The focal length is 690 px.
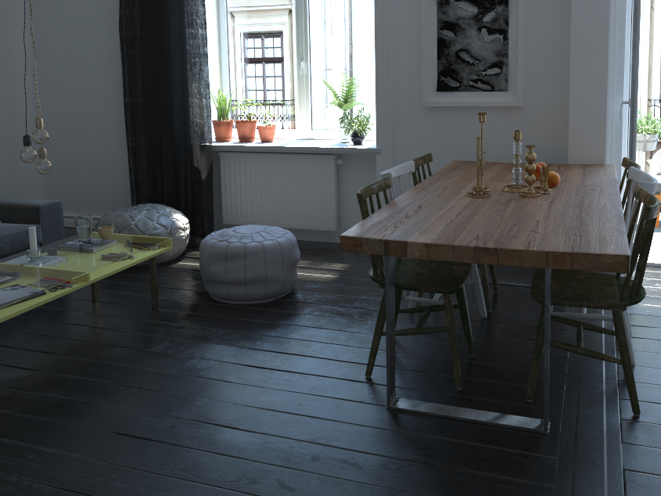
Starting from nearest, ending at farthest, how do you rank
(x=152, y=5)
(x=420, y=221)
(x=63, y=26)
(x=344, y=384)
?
1. (x=420, y=221)
2. (x=344, y=384)
3. (x=152, y=5)
4. (x=63, y=26)

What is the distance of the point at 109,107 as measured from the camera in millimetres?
5775

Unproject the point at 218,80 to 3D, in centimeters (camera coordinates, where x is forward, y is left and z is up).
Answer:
(584, 97, 144)

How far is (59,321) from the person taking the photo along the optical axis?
389 centimetres

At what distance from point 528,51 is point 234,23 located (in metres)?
2.55

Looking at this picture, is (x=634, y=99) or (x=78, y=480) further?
(x=634, y=99)

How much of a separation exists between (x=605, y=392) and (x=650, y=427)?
0.29 meters

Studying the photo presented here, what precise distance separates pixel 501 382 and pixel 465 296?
1.55 ft

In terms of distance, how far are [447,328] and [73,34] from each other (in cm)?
441

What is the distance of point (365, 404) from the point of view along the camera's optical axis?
9.47ft

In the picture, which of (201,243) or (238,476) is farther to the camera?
(201,243)

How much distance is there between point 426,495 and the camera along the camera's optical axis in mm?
2295

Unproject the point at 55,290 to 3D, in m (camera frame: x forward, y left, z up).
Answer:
(3.24, 1.26, -0.19)

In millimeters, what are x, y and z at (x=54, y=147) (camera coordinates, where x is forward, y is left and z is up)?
(6087, 2448, 890)

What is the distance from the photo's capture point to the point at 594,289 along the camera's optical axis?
9.20ft

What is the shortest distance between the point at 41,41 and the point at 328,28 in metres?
2.55

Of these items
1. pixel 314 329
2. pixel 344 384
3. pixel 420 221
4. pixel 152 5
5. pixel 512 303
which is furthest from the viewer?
pixel 152 5

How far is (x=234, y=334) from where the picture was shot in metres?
3.65

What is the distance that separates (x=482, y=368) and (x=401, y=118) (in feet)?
7.41

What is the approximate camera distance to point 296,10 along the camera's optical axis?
546 cm

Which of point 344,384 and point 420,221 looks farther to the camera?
point 344,384

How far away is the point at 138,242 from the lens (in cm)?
1113

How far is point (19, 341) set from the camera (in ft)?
11.9
